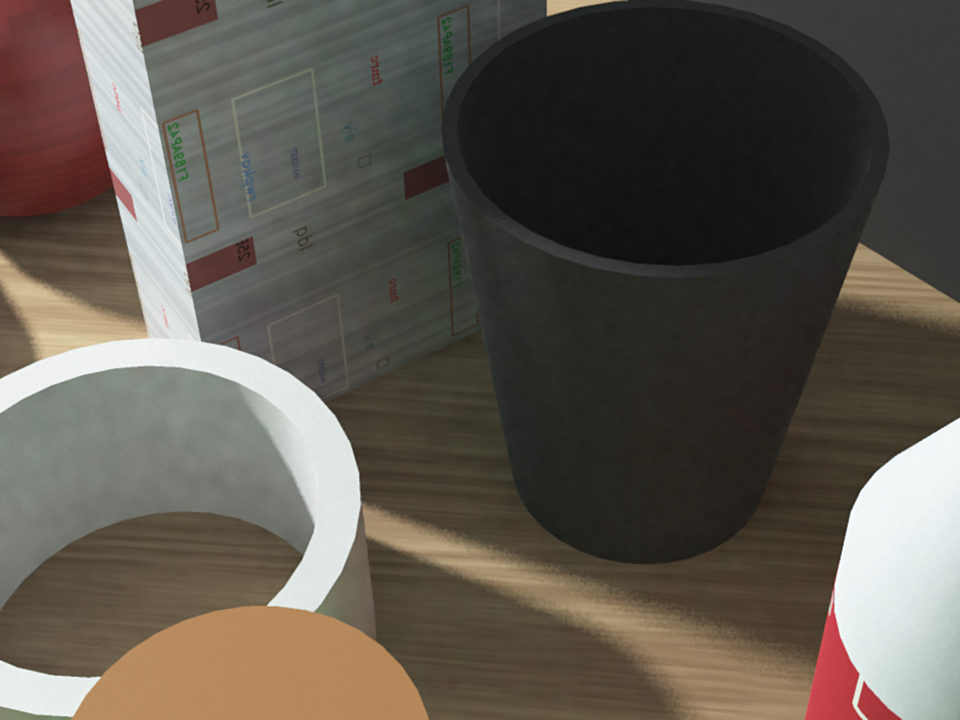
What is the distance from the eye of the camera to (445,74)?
0.356 metres

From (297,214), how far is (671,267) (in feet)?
0.331

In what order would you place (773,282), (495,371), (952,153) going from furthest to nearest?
1. (952,153)
2. (495,371)
3. (773,282)

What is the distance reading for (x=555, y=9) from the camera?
515 mm

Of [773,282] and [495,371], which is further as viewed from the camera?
[495,371]

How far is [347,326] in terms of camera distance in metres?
0.388

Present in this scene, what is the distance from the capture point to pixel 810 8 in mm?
408

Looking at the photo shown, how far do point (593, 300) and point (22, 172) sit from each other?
0.181 metres

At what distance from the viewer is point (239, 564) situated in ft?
1.209

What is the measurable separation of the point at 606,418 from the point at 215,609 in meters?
0.099

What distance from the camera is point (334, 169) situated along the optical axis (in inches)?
13.98

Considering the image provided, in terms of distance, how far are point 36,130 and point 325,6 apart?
111 millimetres

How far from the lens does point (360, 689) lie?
136 mm

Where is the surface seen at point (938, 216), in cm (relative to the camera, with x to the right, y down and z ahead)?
(11.3, -3.5, 41.1)

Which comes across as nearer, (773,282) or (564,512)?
(773,282)

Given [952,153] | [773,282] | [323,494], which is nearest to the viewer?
[773,282]

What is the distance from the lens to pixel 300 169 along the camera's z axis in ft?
1.147

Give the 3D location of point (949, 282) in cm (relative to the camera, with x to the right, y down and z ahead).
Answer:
(11.8, -2.0, 42.0)

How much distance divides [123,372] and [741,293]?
0.132m

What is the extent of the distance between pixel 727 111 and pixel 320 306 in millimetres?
101

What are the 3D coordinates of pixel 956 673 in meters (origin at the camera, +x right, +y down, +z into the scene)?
(0.067, 0.044, 0.234)

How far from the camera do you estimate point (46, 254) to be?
441 millimetres
